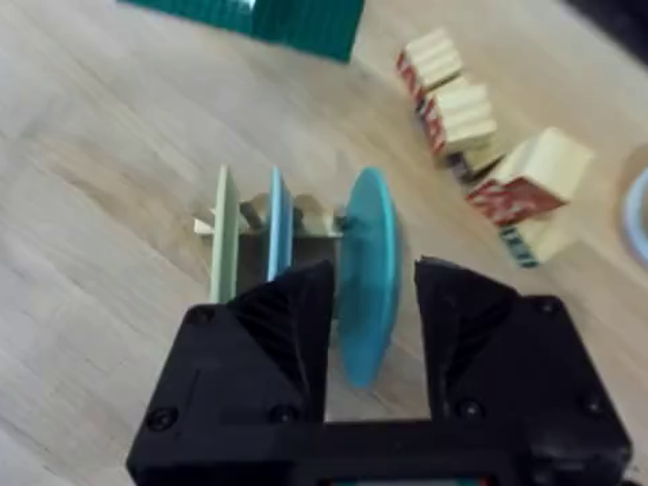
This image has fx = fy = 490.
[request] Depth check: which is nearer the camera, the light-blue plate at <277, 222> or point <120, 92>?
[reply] Looks like the light-blue plate at <277, 222>.
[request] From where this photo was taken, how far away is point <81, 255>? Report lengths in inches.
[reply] 12.9 in or so.
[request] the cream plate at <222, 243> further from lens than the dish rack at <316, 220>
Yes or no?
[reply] no
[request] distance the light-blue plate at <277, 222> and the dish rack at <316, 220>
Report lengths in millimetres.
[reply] I'd say 97 mm.
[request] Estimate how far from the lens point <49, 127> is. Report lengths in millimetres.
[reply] Estimated at 335 mm.
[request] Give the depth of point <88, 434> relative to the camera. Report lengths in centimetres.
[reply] Maybe 31.7 cm.
